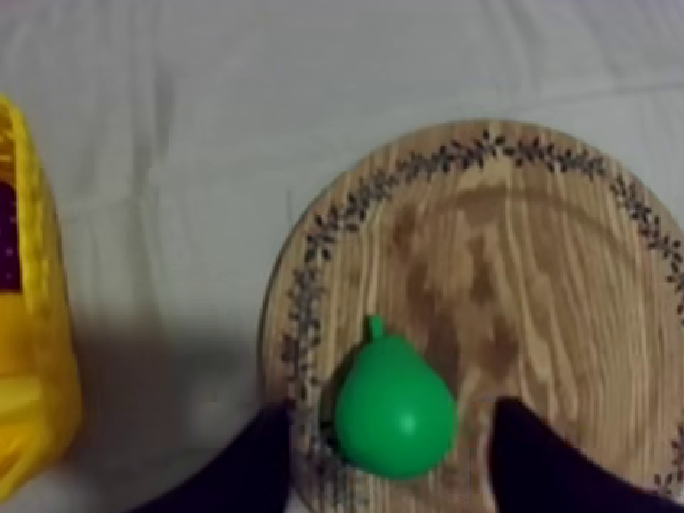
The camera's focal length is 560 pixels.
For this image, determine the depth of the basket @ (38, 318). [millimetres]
249 mm, roughly.

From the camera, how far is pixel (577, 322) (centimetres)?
37.8 cm from the camera.

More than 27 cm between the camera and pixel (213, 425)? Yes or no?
Yes

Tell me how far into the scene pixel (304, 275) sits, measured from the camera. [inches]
It's about 15.0 in away.

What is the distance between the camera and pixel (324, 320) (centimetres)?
Its depth is about 37.4 cm.

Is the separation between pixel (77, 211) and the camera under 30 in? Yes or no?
Yes

